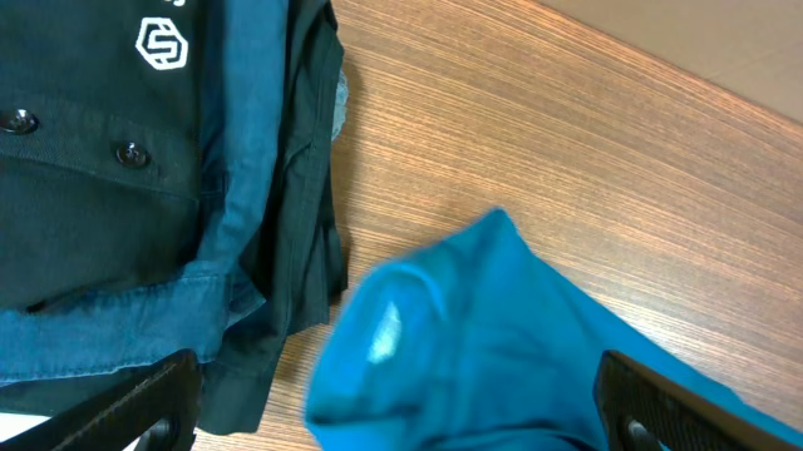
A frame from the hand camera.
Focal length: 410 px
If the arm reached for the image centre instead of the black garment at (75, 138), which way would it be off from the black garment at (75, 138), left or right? Right.
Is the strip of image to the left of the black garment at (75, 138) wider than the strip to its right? No.
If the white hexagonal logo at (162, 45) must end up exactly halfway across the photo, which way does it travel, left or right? Right.
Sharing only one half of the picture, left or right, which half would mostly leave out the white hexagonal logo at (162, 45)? Right.
